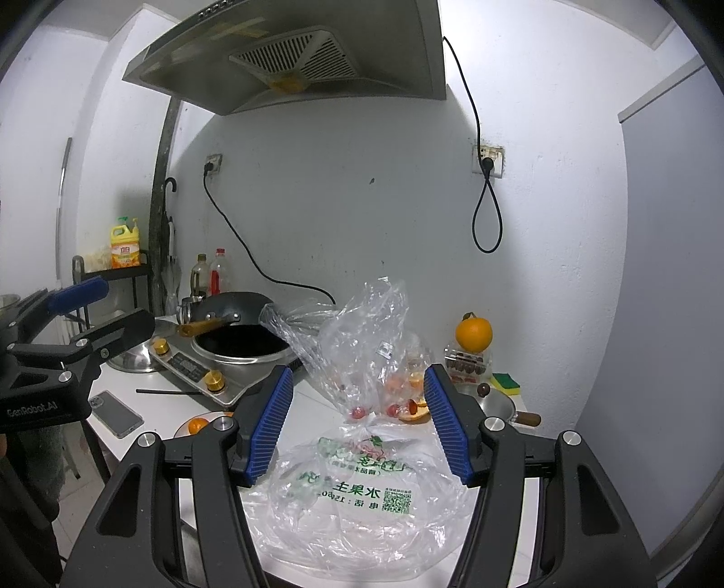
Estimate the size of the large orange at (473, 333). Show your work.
Physical size ≈ 9.3 cm
Opposite edges: (465, 351), (482, 317)
Apparent size = sqrt((482 - 465)^2 + (351 - 317)^2) = 38 px
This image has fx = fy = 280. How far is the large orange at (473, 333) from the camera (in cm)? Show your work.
Depth = focal length * physical size / apparent size = 280 * 9.3 / 38 = 68.5 cm
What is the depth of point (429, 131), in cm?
70.3
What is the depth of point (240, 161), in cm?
90.6
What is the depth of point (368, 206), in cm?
79.7
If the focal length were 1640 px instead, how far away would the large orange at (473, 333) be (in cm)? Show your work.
Depth = focal length * physical size / apparent size = 1640 * 9.3 / 38 = 401.4 cm
